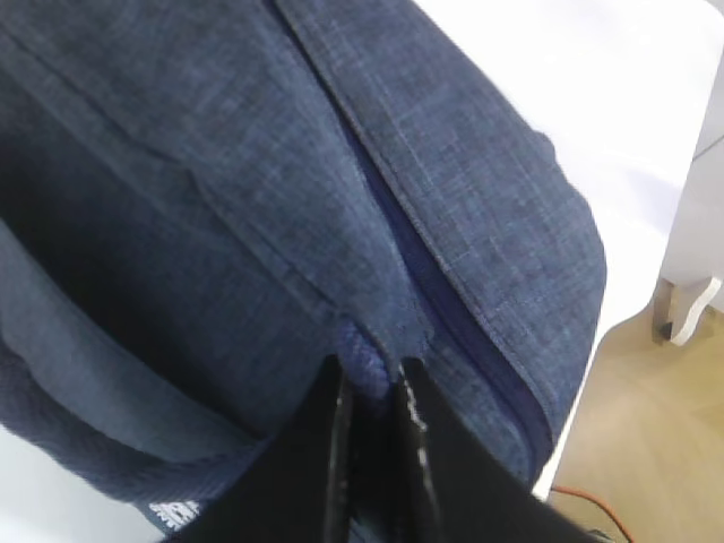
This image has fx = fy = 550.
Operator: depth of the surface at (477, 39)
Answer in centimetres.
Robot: around 40.8 cm
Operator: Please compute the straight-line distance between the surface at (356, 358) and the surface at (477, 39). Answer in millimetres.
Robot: around 363 mm
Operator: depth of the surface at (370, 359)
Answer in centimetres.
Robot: around 10.2 cm
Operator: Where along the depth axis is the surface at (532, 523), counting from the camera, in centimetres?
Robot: around 6.3 cm
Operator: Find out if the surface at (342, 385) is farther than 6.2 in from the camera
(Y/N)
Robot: N
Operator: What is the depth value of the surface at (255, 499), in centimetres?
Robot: around 6.9 cm
